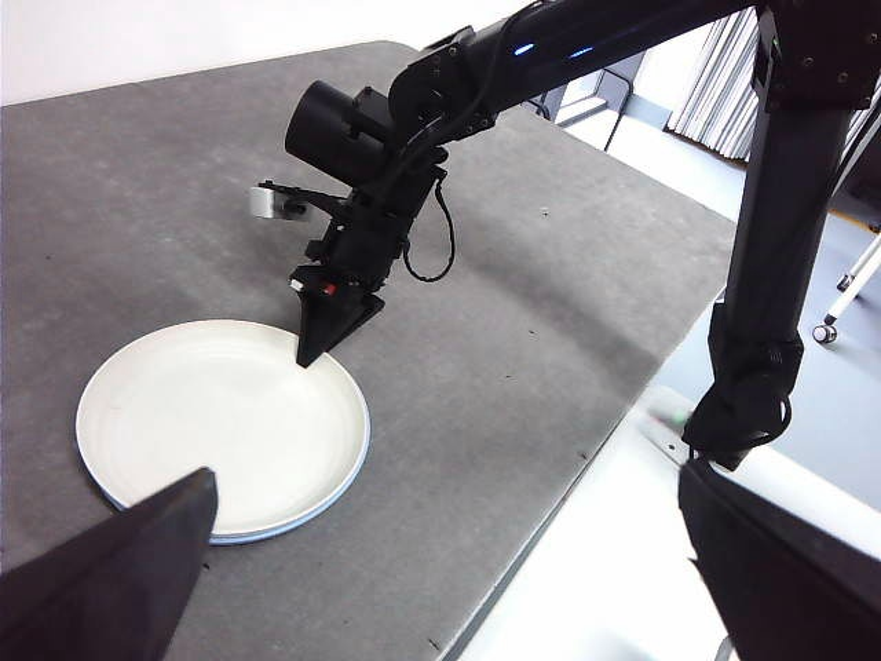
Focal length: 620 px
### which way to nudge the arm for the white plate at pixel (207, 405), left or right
Pretty sure it's left.

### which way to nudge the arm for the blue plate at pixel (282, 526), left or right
Pretty sure it's left.

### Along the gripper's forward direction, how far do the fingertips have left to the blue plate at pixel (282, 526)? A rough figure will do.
Around 26 cm forward.

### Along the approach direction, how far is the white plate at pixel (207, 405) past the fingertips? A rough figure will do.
Still 35 cm.

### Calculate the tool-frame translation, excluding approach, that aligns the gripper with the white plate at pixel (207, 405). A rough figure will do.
You'd move 20 cm left and 16 cm down.

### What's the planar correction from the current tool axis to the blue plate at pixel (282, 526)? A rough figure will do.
You'd move 12 cm left and 21 cm down.

